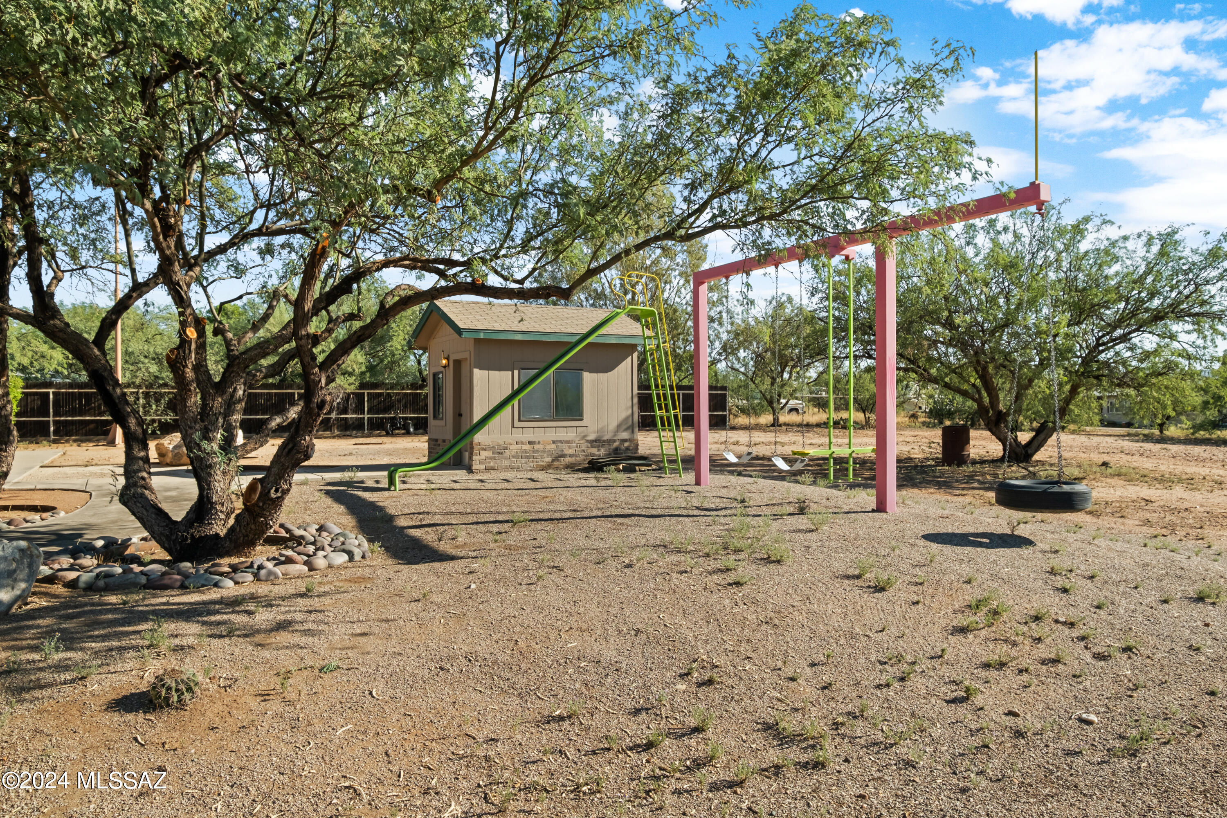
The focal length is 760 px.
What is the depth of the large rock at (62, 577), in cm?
624.6
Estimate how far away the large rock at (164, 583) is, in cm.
610.2
